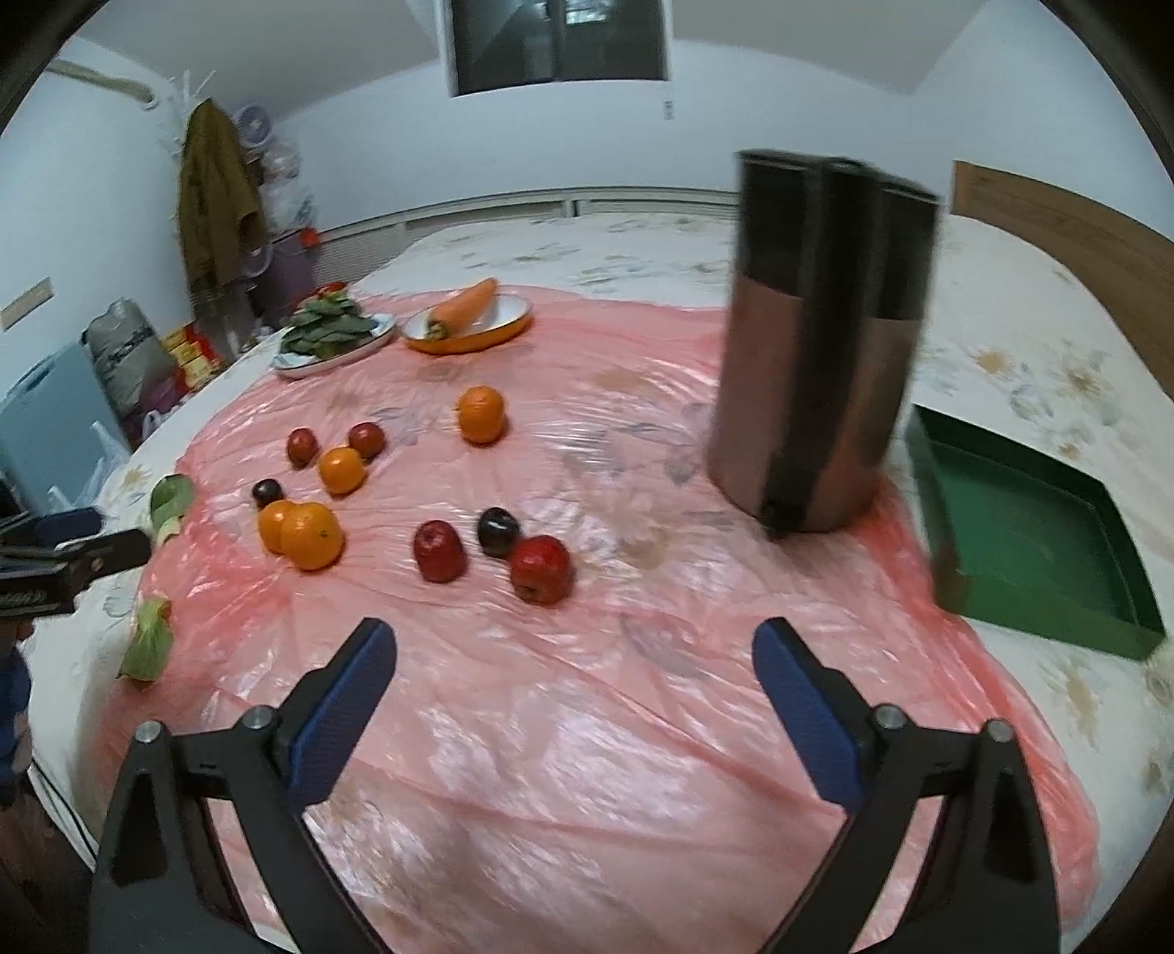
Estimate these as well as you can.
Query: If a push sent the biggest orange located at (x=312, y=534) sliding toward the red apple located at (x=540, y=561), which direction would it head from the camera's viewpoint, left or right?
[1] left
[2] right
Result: 2
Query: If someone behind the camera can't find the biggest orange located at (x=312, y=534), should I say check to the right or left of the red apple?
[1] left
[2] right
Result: 1
